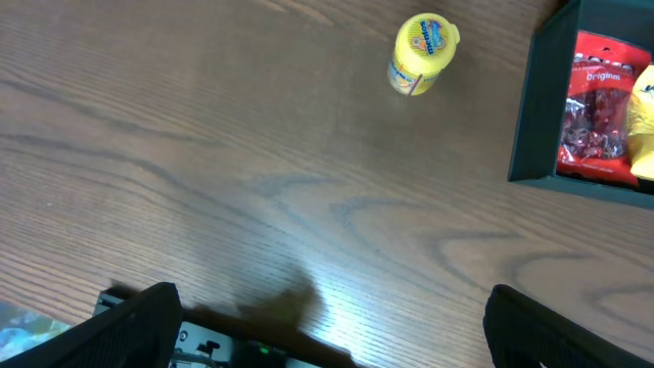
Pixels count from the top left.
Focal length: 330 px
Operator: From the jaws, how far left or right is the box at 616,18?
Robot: Lining my fingers up with the box at 616,18 takes a sideways move of 286 mm right.
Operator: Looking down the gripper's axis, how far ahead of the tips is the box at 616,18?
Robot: Along the gripper's pointing direction, the box at 616,18 lies ahead of the fingertips by 297 mm.
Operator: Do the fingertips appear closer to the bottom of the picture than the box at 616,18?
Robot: Yes.
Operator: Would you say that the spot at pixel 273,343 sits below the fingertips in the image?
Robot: Yes.
